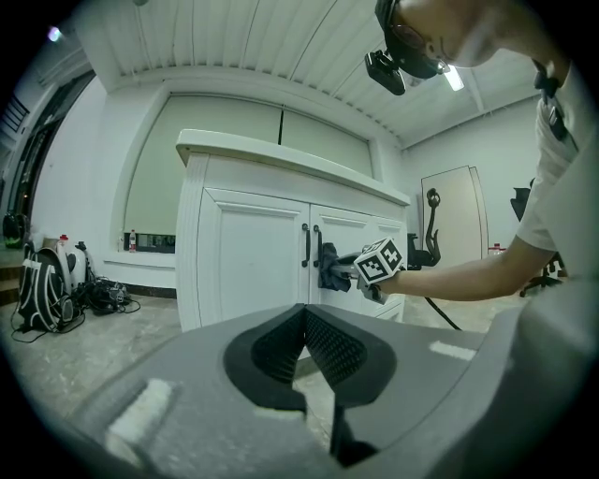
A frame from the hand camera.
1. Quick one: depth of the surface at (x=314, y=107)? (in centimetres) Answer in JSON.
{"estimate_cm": 166.9}
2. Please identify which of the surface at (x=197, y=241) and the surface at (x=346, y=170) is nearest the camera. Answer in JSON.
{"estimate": "surface at (x=197, y=241)"}
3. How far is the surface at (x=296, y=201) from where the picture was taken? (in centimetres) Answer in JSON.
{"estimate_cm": 38.4}
